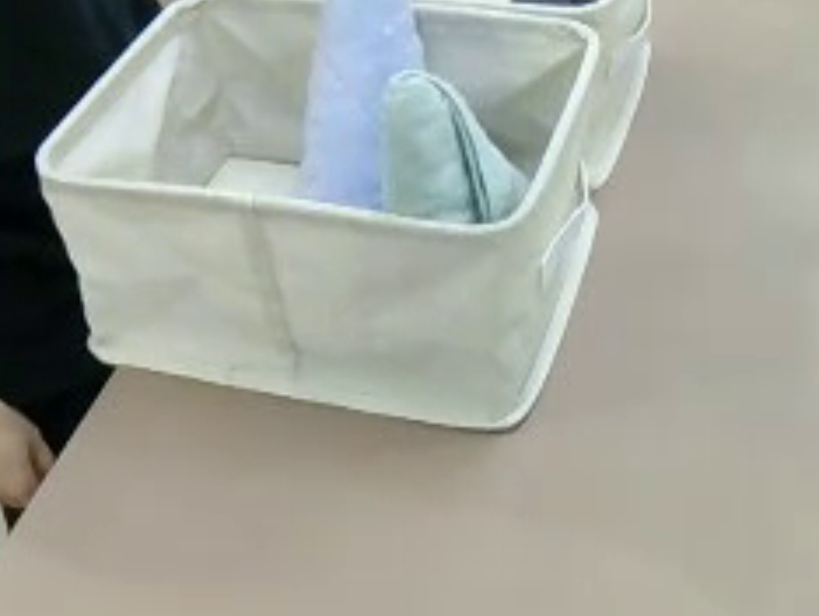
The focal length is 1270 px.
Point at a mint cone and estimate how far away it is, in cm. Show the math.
Pixel: (449, 155)
Endpoints: (455, 89), (455, 222)
Apparent span = 222 - 89 = 133 px
Physical span ≈ 6.7 cm
Depth = focal length * physical span / apparent span = 1270 * 6.7 / 133 = 64.0 cm
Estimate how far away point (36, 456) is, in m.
0.967
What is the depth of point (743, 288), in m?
0.778
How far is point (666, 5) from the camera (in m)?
1.008
